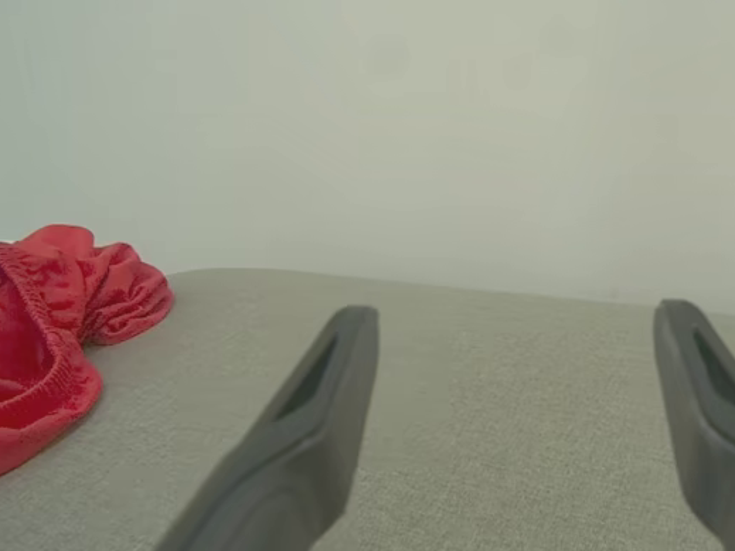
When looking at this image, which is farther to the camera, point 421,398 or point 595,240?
point 595,240

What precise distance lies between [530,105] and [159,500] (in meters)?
0.43

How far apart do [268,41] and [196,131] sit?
0.16 m

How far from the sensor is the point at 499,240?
26.78 inches

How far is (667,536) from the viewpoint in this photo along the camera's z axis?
10.10 inches

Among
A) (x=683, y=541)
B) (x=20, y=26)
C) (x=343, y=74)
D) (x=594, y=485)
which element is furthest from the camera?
(x=20, y=26)

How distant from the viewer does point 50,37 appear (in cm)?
93.6

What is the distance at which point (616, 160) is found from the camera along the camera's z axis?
1.894 ft

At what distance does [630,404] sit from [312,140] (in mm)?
513

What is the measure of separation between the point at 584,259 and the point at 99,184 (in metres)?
0.66

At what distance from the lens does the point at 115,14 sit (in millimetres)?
857

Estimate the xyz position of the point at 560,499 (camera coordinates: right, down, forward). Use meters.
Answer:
(0.081, 0.097, 0.290)

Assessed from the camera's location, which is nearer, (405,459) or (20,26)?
(405,459)

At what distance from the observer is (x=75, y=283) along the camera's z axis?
1.763 ft

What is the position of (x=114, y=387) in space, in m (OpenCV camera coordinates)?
(-0.152, 0.069, 0.474)

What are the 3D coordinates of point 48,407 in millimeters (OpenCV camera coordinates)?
(-178, 75, 446)

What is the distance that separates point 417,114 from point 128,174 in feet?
1.46

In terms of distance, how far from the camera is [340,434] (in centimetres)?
9.2

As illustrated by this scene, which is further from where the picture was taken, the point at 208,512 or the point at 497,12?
the point at 497,12

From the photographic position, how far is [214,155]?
33.78 inches

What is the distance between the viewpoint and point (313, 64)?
0.72 metres

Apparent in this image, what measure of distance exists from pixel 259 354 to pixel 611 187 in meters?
0.33

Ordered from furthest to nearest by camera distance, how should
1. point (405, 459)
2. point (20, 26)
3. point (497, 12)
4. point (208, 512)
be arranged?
1. point (20, 26)
2. point (497, 12)
3. point (405, 459)
4. point (208, 512)
